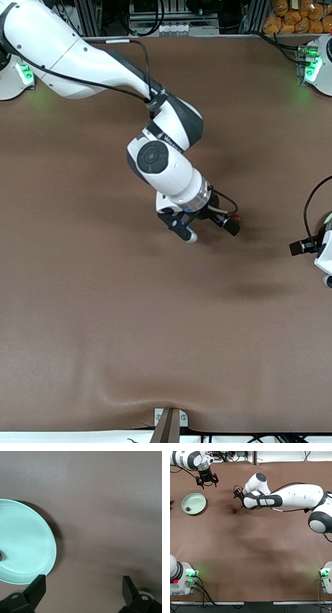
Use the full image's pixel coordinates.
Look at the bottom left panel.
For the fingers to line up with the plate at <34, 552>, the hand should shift 12.5 centimetres to the left.
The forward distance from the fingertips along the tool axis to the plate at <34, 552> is 14.0 centimetres.
